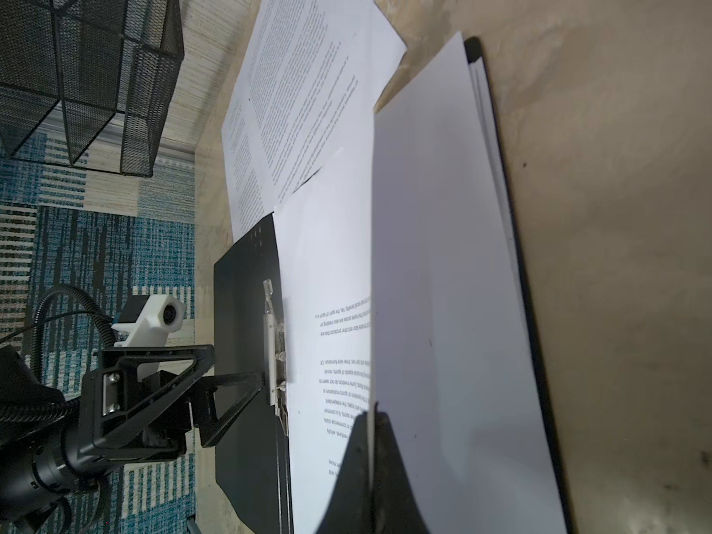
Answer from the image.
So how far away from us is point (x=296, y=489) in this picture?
approximately 258 millimetres

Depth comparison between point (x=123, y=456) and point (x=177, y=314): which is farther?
point (x=177, y=314)

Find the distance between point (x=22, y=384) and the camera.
approximately 260 millimetres

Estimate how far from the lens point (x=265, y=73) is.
approximately 356 millimetres

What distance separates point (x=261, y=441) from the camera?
approximately 323 millimetres

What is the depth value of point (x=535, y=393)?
approximately 112 millimetres

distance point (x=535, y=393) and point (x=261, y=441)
approximately 297 millimetres

